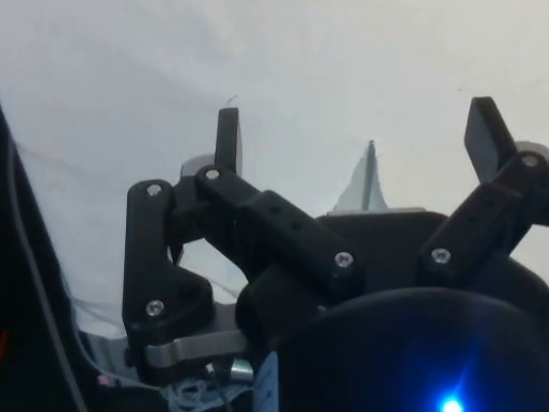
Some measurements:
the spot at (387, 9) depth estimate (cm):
58
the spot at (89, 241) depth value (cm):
81
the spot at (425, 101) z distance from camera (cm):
65
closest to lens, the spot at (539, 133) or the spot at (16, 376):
spot at (539, 133)
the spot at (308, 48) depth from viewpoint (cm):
61
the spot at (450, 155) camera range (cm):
70
